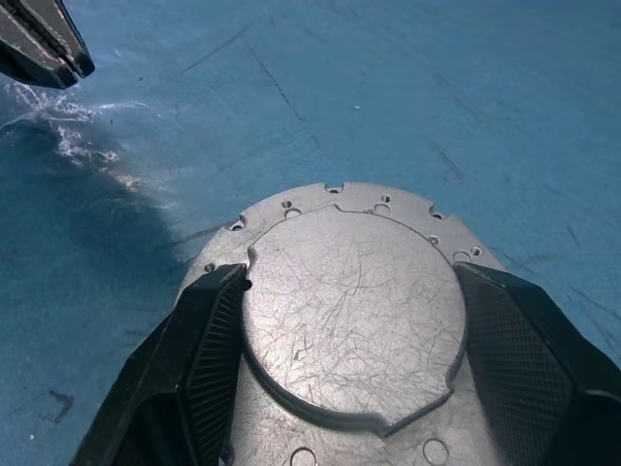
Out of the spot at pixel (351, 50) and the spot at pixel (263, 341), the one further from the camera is the spot at pixel (351, 50).
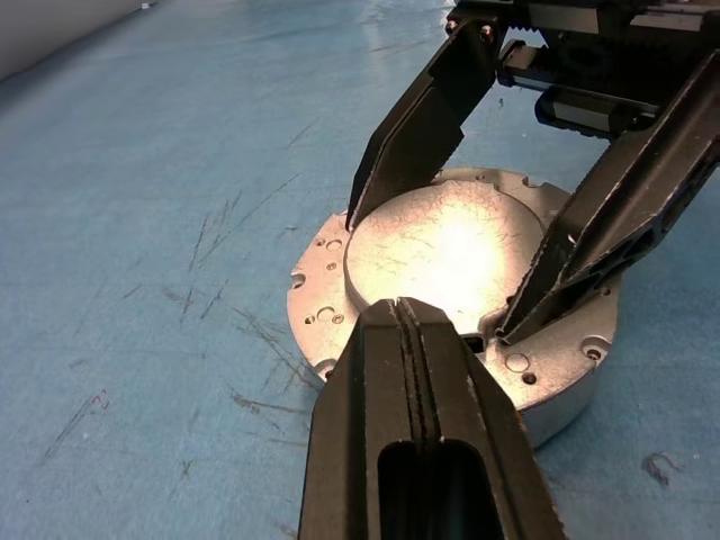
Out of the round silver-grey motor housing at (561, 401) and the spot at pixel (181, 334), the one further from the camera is the spot at pixel (181, 334).
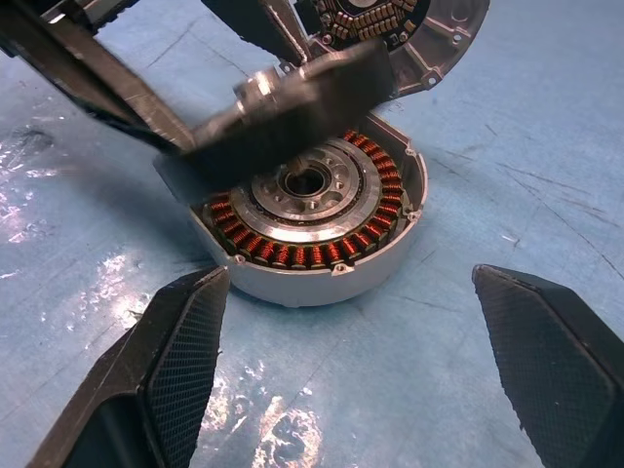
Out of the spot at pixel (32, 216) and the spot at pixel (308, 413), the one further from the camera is the spot at pixel (32, 216).
